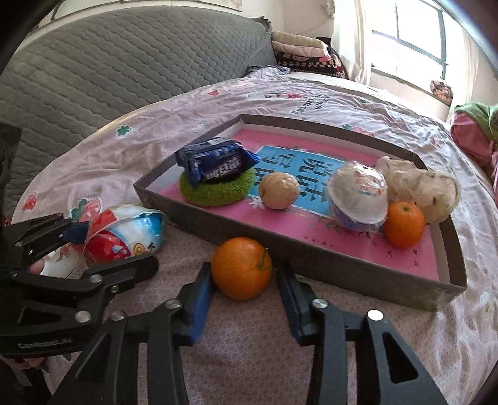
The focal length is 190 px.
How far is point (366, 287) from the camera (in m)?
0.100
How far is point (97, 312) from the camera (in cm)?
6.1
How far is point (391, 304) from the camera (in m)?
0.096
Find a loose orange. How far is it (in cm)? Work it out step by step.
Location: (241, 267)
Edges: (231, 239), (251, 299)
Span in pixels = sqrt((251 - 231)^2 + (299 - 239)^2) = 63 px
True span ≈ 3.7 cm
Distance = focal length * true span / span in pixels = 190 * 3.7 / 63 = 11.2 cm
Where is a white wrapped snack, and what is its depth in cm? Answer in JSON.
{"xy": [358, 193], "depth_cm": 10.8}
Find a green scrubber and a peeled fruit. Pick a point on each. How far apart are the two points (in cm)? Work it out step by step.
Green scrubber: pixel (218, 190), depth ≈ 16.4 cm
Peeled fruit: pixel (279, 191), depth ≈ 14.5 cm
Offset in the image plane ≈ 5.0 cm
Depth offset = 16.4 - 14.5 = 1.9 cm
Distance = sqrt(offset in the image plane^2 + depth offset^2) = sqrt(5.0^2 + 1.9^2) = 5.3 cm
